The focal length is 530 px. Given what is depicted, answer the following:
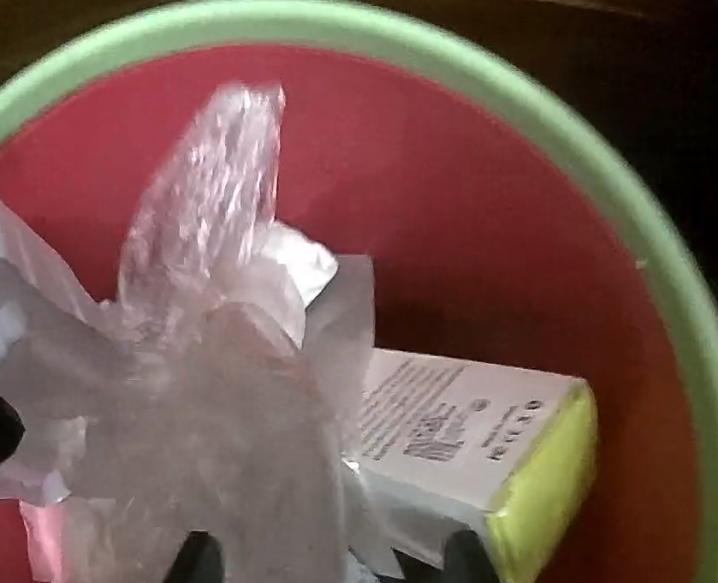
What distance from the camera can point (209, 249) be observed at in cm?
16.4

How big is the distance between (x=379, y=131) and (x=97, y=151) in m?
0.094

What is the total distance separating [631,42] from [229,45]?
5.03 inches

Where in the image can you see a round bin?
[712, 380]

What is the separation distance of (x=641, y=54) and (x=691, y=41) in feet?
0.065

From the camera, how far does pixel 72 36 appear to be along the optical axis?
14.9cm

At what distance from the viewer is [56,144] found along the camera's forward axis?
15.1 cm

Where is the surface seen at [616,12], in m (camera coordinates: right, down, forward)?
(0.082, -0.095, 0.138)

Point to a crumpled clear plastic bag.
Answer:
[232,431]

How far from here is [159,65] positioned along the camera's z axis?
14.3cm

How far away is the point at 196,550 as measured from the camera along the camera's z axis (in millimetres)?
98

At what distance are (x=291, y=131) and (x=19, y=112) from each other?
3.50 inches

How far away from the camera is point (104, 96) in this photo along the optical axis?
0.146 metres

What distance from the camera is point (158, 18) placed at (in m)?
0.131

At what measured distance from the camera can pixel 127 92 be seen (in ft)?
0.486

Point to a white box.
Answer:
(471, 431)

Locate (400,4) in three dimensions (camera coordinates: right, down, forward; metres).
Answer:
(0.014, -0.092, 0.148)
